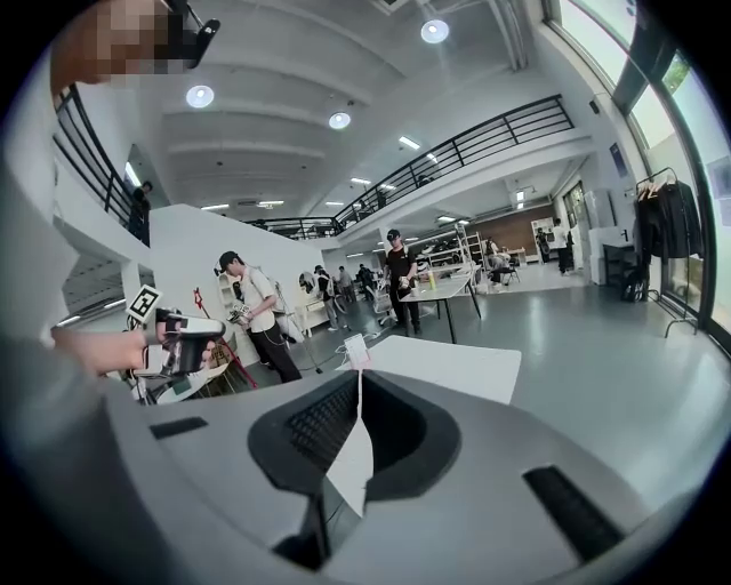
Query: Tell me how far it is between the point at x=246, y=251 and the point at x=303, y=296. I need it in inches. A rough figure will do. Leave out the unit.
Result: 68
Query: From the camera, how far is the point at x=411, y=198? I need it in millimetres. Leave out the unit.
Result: 3933
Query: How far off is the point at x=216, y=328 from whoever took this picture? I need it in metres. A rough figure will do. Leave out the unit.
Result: 0.25
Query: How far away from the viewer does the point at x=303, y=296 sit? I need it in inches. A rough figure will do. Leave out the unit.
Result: 168
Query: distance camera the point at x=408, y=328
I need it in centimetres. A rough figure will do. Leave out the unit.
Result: 274
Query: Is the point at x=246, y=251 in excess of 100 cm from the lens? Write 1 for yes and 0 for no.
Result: 1
